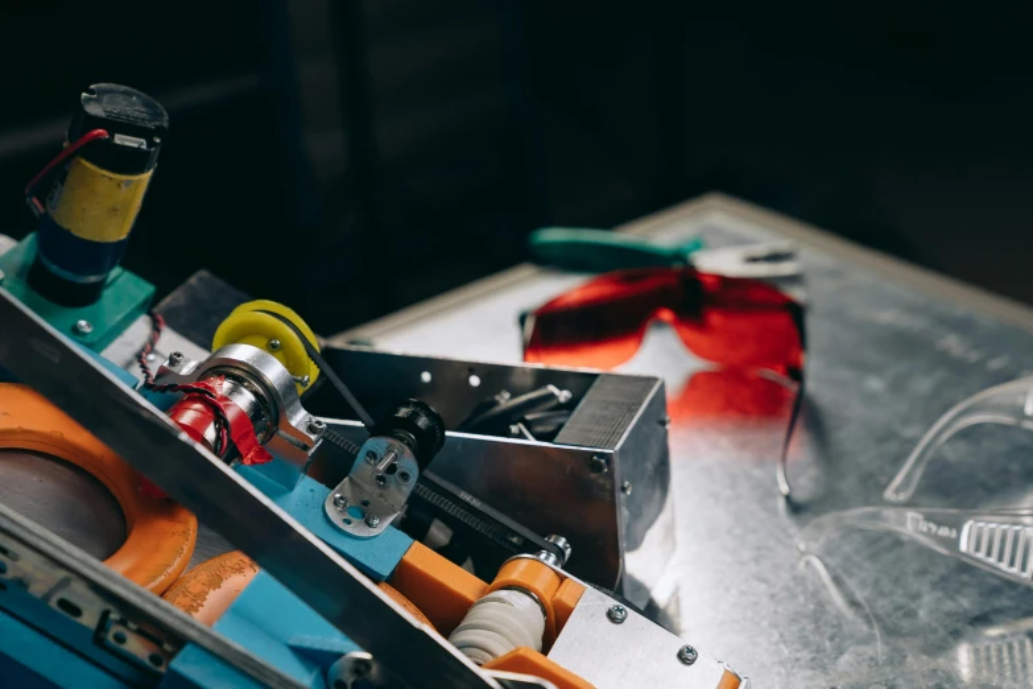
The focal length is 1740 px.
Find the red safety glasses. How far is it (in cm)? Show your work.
Pixel: (674, 302)
Opposite edges: (527, 321), (801, 321)
Span in the image = 801 − 527 = 274 px
Physical span ≈ 14.7 cm
Distance from the camera = focal length × physical span ÷ span in the image = 1740 × 14.7 ÷ 274 = 93.4 cm
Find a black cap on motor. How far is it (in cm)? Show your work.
Pixel: (122, 126)
Opposite edges: (79, 97), (157, 157)
Span in the image = √((157 − 79)² + (157 − 97)²) = 98 px
Physical span ≈ 3.9 cm
Distance from the camera = focal length × physical span ÷ span in the image = 1740 × 3.9 ÷ 98 = 69.2 cm
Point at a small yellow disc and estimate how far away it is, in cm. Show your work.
Pixel: (271, 335)
Opposite edges: (228, 316), (318, 367)
Span in the image = √((318 − 228)² + (367 − 316)²) = 103 px
Physical span ≈ 4.2 cm
Distance from the camera = focal length × physical span ÷ span in the image = 1740 × 4.2 ÷ 103 = 71.0 cm
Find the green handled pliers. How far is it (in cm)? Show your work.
Pixel: (657, 256)
Opposite edges: (531, 246), (800, 267)
Span in the image = √((800 − 531)² + (267 − 246)²) = 270 px
Physical span ≈ 15.6 cm
Distance from the camera = focal length × physical span ÷ span in the image = 1740 × 15.6 ÷ 270 = 100.5 cm
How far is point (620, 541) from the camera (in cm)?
72.5
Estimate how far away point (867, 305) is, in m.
1.00
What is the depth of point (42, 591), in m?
0.61
